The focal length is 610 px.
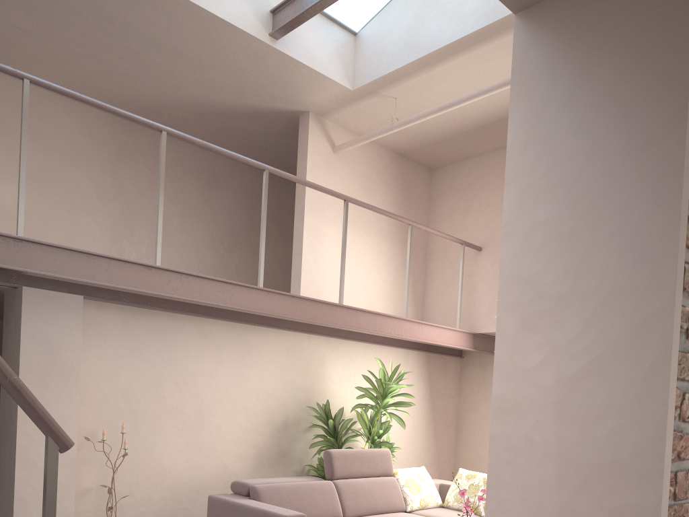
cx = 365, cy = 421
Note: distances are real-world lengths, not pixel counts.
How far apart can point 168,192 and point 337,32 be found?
2.60 m

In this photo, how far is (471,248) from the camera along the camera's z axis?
6.80m

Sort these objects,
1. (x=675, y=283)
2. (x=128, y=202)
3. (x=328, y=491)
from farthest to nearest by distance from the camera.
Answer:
(x=128, y=202) > (x=328, y=491) > (x=675, y=283)

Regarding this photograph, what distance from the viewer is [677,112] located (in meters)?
1.13

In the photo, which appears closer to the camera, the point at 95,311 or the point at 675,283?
the point at 675,283

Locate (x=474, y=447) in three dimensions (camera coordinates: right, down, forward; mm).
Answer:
(1389, 327, 7733)

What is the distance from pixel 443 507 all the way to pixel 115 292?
3.49 m

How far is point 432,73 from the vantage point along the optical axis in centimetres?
531

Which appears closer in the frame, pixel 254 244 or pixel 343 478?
pixel 343 478

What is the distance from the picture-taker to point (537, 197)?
52.3 inches

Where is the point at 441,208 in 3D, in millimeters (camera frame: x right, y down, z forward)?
(920, -2560, 7327)

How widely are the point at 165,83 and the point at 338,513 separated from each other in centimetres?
432

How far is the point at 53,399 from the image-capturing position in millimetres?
4325

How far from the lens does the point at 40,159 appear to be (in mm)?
5989

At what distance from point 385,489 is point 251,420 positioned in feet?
4.63

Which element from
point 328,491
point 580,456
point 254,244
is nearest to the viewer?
point 580,456

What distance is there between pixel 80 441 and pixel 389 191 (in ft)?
14.3

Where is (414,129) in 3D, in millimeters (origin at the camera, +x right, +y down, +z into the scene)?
(513, -3057, 6390)

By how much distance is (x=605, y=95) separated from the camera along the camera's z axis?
122 centimetres

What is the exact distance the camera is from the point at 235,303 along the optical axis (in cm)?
471

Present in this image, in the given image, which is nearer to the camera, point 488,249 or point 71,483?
point 71,483

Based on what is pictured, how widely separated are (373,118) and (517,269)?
5557 millimetres

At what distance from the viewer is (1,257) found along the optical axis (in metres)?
3.59
